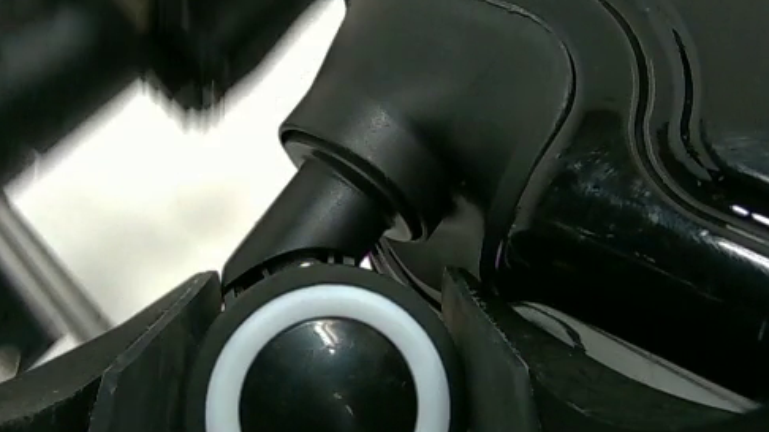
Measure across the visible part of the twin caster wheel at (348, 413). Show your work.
True size: about 4.8 cm
Edge pixels: (187, 413), (462, 413)
Size in the image = 462 - 187 = 275 px
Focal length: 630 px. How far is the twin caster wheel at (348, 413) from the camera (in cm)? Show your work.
Depth = focal length * true size / size in the image = 630 * 4.8 / 275 = 11.0 cm
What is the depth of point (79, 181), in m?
0.483
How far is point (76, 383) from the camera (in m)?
0.083
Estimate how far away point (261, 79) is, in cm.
46.9
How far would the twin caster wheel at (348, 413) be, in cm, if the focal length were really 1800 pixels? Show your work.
Depth = focal length * true size / size in the image = 1800 * 4.8 / 275 = 31.4 cm
